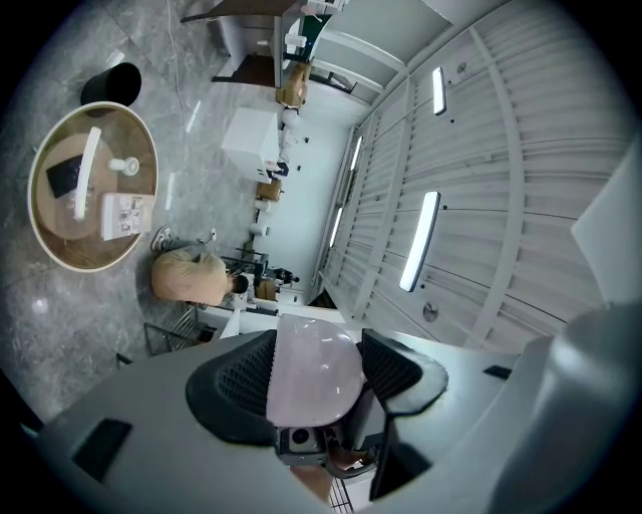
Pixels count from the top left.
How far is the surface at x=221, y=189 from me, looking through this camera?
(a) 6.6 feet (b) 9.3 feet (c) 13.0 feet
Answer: a
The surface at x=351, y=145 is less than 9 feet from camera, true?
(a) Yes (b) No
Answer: b
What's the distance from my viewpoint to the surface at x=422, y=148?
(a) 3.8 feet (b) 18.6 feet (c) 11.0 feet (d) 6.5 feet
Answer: d
